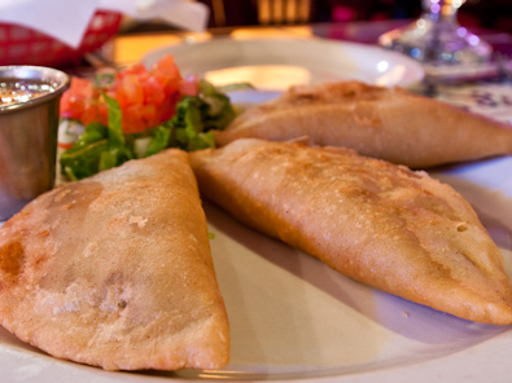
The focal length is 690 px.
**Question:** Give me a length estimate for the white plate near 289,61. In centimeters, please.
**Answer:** 16.9

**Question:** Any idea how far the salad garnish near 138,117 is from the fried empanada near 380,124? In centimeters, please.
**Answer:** 9.8

